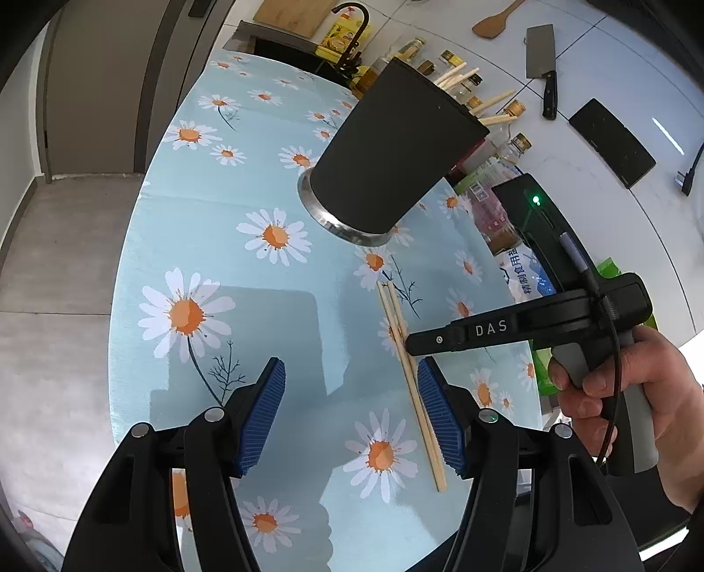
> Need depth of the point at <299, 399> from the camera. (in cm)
15.7
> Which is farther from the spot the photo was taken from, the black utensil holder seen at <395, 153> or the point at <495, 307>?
point at <495, 307>
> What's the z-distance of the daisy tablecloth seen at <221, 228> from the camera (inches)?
7.3
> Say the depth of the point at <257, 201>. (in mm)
217
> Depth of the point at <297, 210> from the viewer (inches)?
9.5
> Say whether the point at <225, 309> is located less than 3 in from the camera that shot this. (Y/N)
N.
